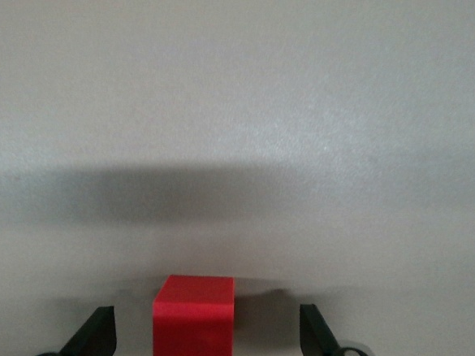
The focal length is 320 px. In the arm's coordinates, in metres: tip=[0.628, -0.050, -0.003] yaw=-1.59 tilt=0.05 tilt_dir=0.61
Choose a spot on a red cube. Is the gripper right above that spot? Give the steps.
Red cube: pixel (194, 325)
Spot straight below the gripper: (207, 310)
Offset right in the image ~ -0.002 m
Offset up in the image ~ 0.009 m (measured in the arm's xy plane; from this camera angle, the point appears below the landing spot)
Image right, in the arm's axes = (cos(yaw), sin(yaw)) = (cos(-1.59), sin(-1.59)) = (-0.019, -1.000)
Image up, in the arm's axes = (-sin(yaw), cos(yaw)) = (1.000, -0.019)
Move = offset right * image right + offset up * image up = -0.002 * (-0.019, -1.000) + 0.009 * (1.000, -0.019) = (0.009, 0.002) m
New position = tip + move = (0.628, -0.050) + (0.009, 0.002) = (0.637, -0.048) m
Length of the move = sqrt(0.009**2 + 0.002**2) = 0.009 m
Lined up (within 0.02 m)? 0.009 < 0.02, so yes
